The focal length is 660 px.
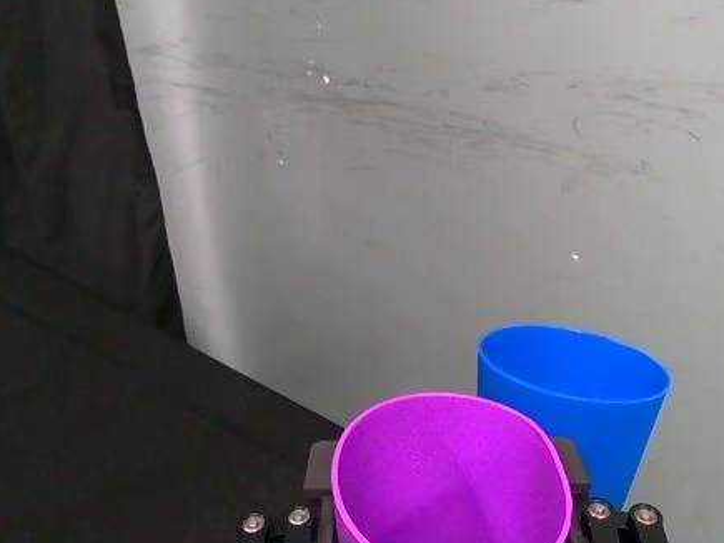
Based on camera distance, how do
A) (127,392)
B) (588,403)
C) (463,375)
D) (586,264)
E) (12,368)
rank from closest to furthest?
(588,403) → (127,392) → (12,368) → (586,264) → (463,375)

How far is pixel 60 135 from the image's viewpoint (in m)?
0.841

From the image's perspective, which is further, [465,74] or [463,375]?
[463,375]

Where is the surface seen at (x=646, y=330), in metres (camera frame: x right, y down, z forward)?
(0.273, 0.057, 0.616)

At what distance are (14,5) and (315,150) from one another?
0.381 metres

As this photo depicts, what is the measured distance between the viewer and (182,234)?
104.2cm

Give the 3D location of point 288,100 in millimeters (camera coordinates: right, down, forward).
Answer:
(-90, -213, 815)

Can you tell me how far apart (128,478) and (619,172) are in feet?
1.528

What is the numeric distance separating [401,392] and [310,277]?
7.82 inches

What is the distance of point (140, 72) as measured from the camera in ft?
3.223

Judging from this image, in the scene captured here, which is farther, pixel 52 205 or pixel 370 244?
pixel 52 205

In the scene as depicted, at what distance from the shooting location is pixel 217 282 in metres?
1.062

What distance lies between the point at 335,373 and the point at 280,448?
49.8cm

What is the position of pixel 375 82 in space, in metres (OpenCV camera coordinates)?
(0.015, -0.209, 0.718)

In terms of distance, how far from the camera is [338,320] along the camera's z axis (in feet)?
2.965

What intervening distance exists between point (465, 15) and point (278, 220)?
1.311 feet

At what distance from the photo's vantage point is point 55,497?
417 mm

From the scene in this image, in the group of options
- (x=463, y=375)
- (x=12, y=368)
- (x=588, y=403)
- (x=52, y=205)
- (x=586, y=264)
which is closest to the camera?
(x=588, y=403)

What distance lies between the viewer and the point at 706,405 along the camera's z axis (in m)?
0.604

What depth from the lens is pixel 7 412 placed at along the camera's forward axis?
0.497 meters

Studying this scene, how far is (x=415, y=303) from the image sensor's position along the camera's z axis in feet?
2.618

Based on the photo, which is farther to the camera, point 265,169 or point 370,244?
point 265,169

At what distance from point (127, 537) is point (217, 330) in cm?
73.3
